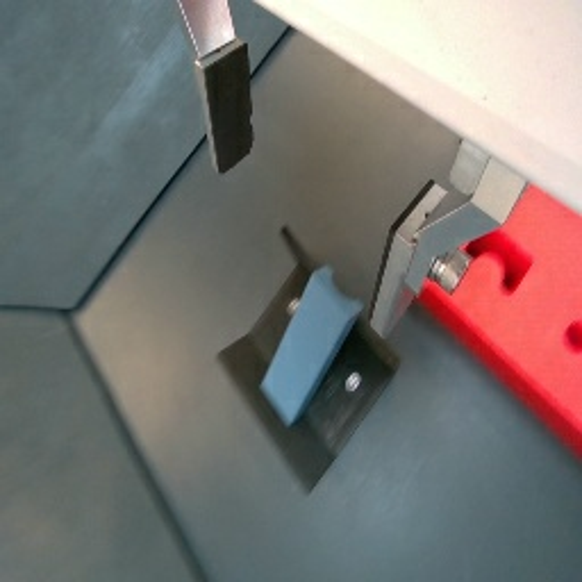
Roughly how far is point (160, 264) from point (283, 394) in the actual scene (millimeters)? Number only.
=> 190
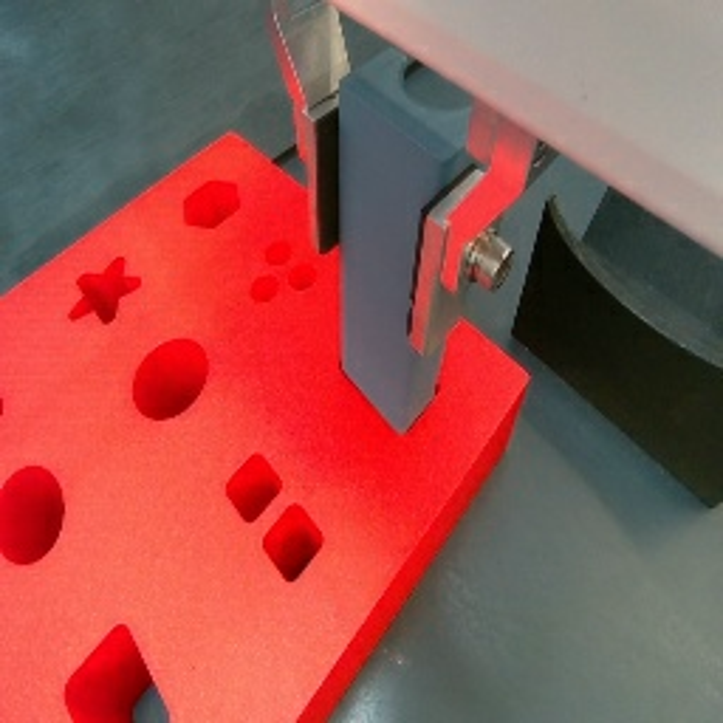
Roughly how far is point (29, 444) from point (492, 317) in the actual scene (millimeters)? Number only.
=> 250
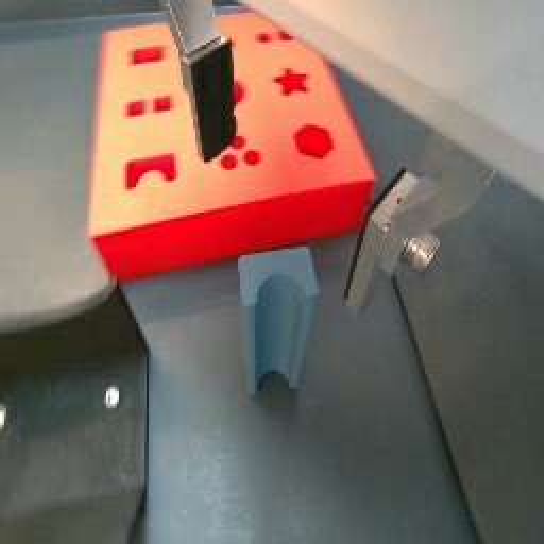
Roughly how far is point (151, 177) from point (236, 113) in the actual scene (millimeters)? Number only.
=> 93
